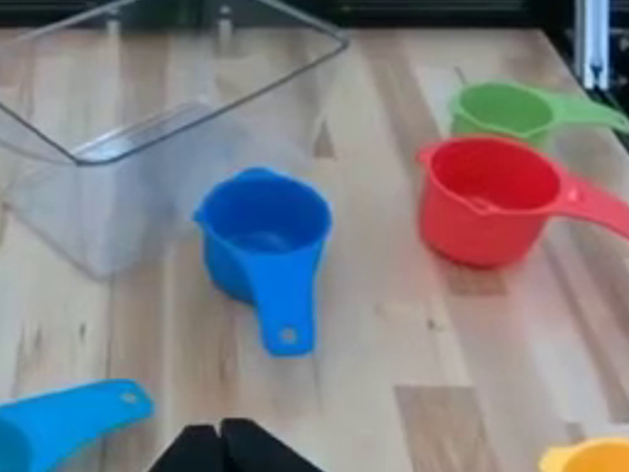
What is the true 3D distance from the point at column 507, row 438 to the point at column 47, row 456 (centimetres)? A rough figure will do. Somewhere around 25 centimetres.
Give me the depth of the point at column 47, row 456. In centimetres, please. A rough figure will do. Somewhere near 36 centimetres.
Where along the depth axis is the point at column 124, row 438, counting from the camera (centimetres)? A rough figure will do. 41 centimetres from the camera.
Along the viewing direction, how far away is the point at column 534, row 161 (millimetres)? About 565 millimetres.
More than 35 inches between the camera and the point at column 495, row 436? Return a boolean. False
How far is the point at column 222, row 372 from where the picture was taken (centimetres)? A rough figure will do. It's about 46 centimetres away.
